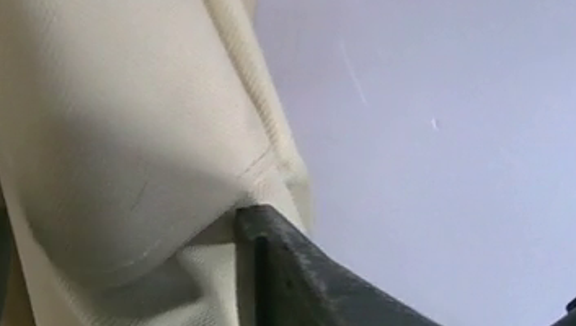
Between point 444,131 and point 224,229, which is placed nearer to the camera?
point 224,229

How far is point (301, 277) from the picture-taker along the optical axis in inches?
4.10

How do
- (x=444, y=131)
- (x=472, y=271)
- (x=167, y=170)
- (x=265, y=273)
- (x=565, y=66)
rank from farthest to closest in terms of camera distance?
(x=472, y=271) → (x=444, y=131) → (x=565, y=66) → (x=167, y=170) → (x=265, y=273)

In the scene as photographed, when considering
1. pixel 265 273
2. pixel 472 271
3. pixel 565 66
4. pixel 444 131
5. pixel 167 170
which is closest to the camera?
pixel 265 273

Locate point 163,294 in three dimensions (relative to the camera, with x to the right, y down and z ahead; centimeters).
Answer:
(-2.5, 2.6, 13.9)

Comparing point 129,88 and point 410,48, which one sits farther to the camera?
point 410,48

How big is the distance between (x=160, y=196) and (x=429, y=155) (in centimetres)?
52.3

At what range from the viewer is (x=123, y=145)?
133 millimetres

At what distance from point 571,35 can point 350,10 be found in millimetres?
168

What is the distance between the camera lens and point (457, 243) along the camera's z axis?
26.34 inches

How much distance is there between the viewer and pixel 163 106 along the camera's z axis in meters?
0.14

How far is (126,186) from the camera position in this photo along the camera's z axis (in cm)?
13.4

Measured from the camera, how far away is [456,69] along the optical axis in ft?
1.98

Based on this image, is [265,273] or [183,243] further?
[183,243]

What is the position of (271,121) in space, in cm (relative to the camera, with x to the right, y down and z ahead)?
(-0.4, -0.9, 15.8)

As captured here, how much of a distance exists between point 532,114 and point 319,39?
0.18 m

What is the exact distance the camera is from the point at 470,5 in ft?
1.90

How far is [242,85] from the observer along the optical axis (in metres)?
0.15

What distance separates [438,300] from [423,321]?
63.2 centimetres

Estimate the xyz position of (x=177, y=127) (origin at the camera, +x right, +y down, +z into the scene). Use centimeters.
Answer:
(-2.2, -0.7, 13.9)

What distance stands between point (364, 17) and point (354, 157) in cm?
13.1

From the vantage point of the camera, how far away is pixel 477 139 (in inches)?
24.55
